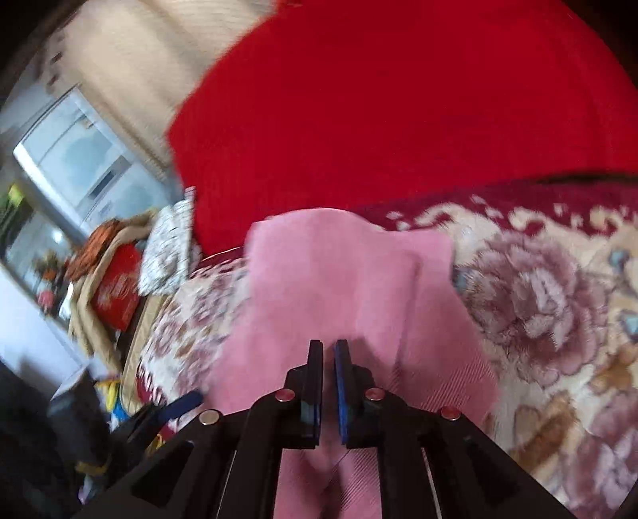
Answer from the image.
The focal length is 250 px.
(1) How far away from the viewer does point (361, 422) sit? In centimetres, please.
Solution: 6.6 centimetres
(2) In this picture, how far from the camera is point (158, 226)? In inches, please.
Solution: 28.7 inches
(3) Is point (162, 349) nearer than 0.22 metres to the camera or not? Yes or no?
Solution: no
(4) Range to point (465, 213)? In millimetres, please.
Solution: 218 millimetres
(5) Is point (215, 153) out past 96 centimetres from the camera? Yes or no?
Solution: no
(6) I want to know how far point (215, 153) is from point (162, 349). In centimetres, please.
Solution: 50.9 centimetres
